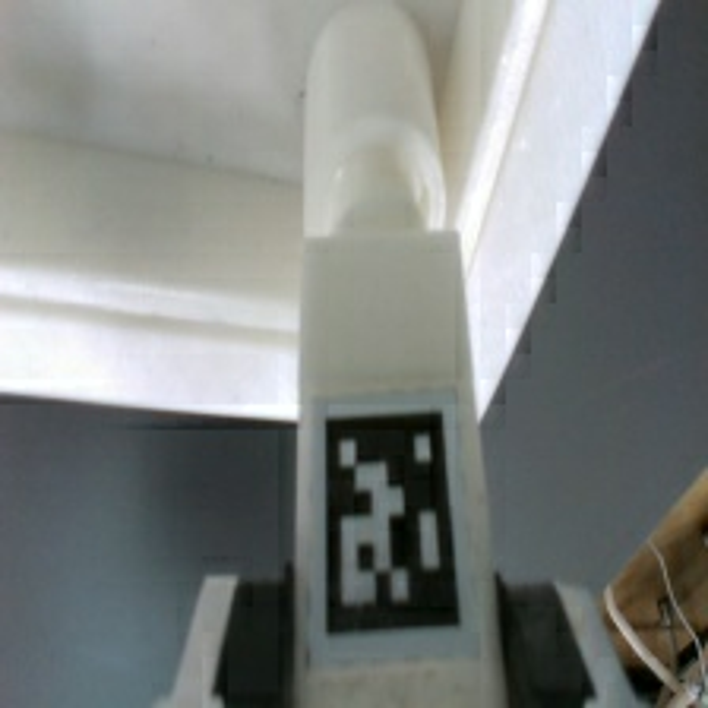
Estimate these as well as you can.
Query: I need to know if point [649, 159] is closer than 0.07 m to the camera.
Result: nope
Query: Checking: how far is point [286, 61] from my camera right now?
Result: The depth is 0.123 m.
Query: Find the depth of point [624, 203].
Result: 0.158 m, roughly.
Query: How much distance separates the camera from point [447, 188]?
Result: Its depth is about 0.121 m.
